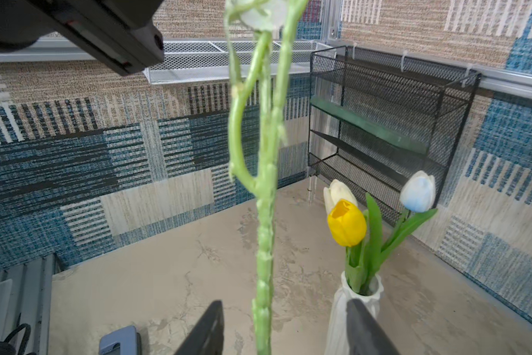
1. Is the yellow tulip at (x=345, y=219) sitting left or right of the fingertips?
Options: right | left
right
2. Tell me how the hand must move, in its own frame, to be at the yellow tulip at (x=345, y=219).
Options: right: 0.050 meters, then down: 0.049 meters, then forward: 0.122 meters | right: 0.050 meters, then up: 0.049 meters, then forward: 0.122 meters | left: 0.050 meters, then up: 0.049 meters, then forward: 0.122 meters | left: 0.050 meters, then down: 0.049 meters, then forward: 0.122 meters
right: 0.050 meters, then down: 0.049 meters, then forward: 0.122 meters
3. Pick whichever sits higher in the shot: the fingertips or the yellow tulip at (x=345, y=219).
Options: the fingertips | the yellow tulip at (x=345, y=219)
the yellow tulip at (x=345, y=219)
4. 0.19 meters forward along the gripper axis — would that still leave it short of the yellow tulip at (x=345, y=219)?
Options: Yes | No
No
